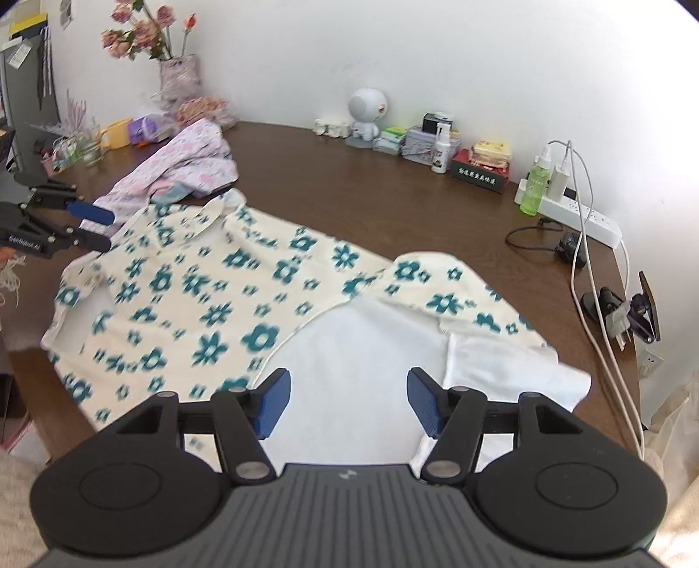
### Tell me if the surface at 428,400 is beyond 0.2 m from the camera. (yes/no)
no

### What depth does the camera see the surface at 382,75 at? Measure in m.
Approximately 0.593 m.

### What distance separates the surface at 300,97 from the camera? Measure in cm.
Close to 72.0 cm.

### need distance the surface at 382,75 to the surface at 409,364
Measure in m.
Just about 0.631 m.

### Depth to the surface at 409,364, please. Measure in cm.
Roughly 26.2 cm.

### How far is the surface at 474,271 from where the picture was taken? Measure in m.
Depth: 0.365 m.

